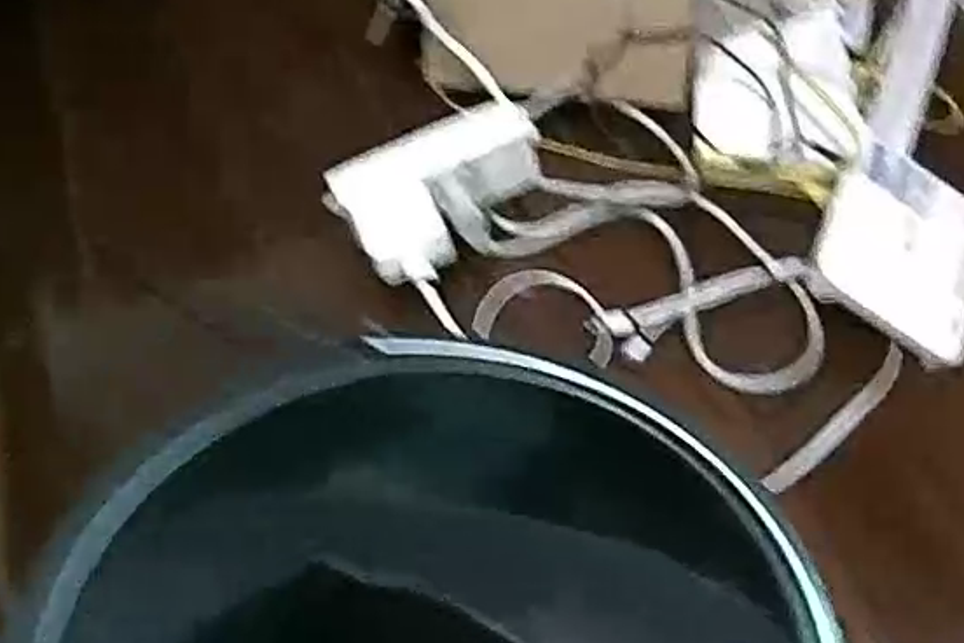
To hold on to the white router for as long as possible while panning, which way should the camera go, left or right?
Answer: right
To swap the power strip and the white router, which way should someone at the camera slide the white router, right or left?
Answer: left
